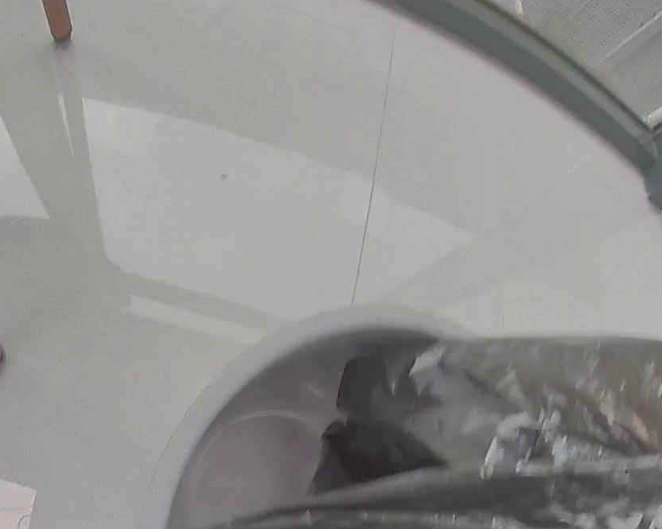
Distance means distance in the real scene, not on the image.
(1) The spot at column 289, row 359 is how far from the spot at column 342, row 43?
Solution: 0.602 m
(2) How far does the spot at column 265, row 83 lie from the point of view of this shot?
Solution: 0.550 m
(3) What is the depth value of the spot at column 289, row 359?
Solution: 0.176 m
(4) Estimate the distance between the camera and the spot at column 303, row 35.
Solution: 0.618 m
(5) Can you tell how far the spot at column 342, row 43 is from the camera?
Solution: 0.641 m
